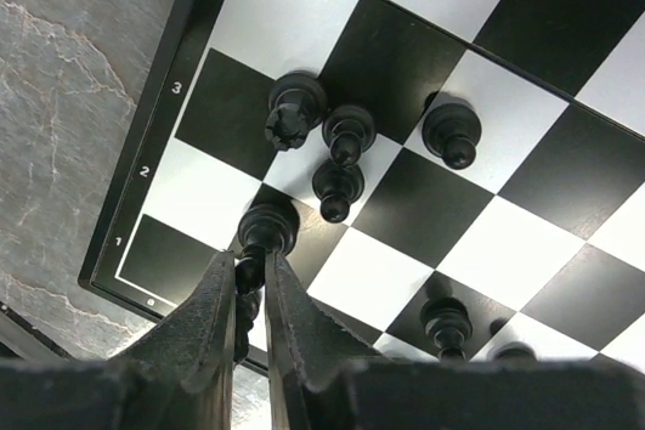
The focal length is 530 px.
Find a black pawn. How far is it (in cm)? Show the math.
Position in the image: (451, 129)
Endpoints: (437, 154), (473, 110)
Apparent size = sqrt((473 - 437)^2 + (154 - 110)^2) = 57 px
Physical size: about 1.6 cm
Distance from the camera = focal length * physical size / apparent size = 530 * 1.6 / 57 = 14.9 cm
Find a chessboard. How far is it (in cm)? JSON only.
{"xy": [580, 18], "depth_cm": 13.0}
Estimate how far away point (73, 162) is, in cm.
19.8
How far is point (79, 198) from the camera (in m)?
0.20
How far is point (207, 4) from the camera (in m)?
0.15
